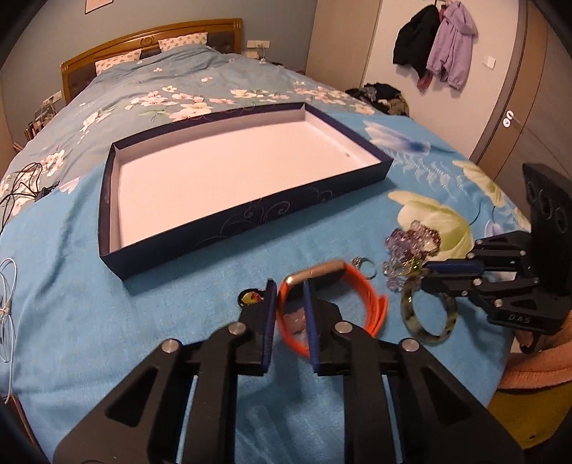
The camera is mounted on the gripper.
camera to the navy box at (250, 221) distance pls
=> I'd say 16.8 centimetres.
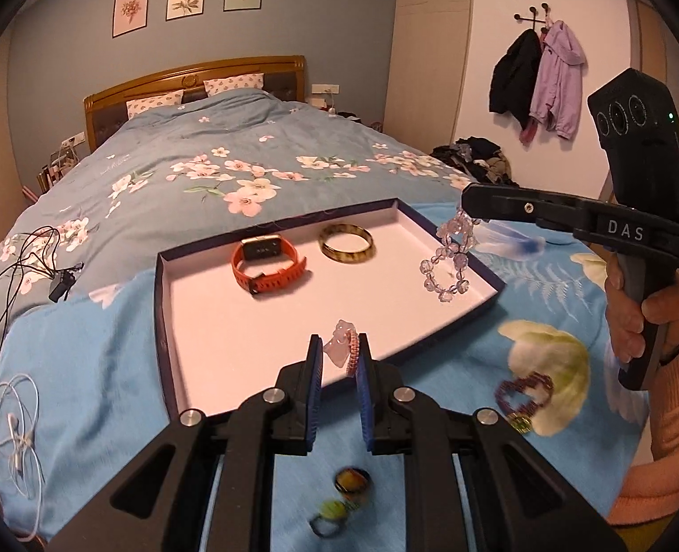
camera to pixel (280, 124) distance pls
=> I'd say 116.0 centimetres.
